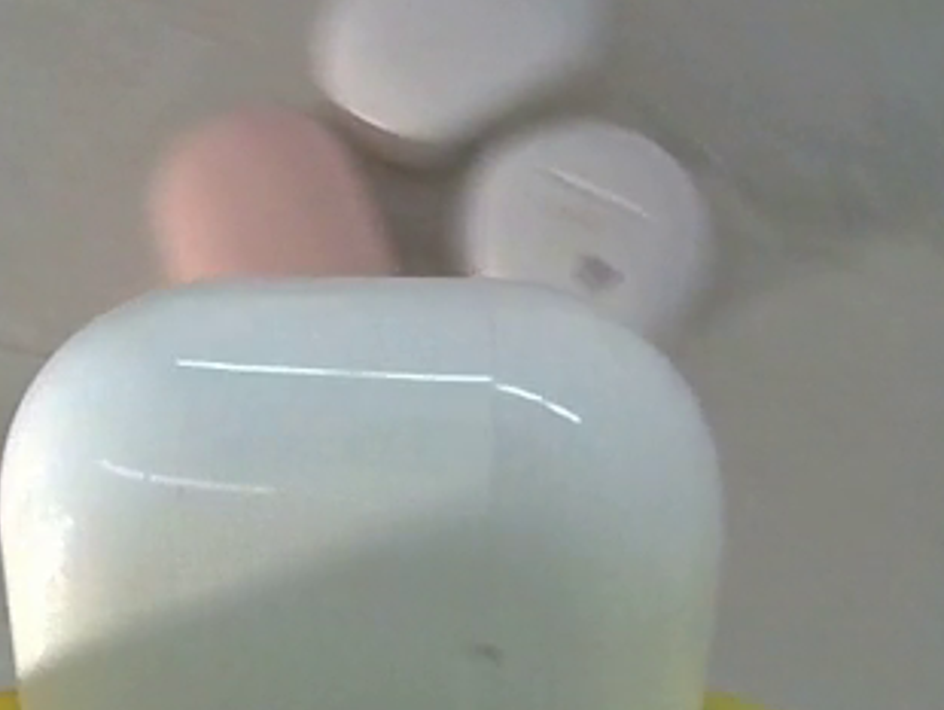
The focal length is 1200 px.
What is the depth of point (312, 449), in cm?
6.8
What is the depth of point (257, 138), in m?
0.237
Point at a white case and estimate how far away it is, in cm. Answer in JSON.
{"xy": [357, 623], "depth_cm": 6.8}
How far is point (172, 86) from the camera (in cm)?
27.2
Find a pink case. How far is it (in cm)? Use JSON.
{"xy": [266, 202], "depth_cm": 23.2}
